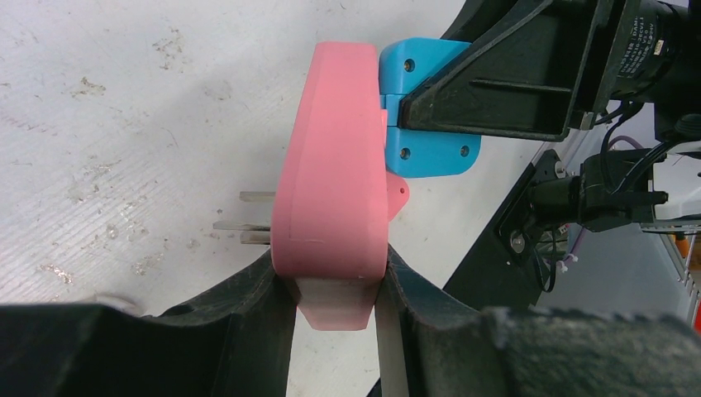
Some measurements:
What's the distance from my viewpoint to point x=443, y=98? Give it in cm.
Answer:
around 16.2 cm
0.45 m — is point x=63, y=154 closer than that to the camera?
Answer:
yep
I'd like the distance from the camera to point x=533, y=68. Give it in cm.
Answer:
around 16.9 cm
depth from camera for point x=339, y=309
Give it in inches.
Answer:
around 5.0 in
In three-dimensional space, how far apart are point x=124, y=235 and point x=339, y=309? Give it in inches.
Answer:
around 8.1 in
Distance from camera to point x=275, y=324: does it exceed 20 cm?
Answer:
nope
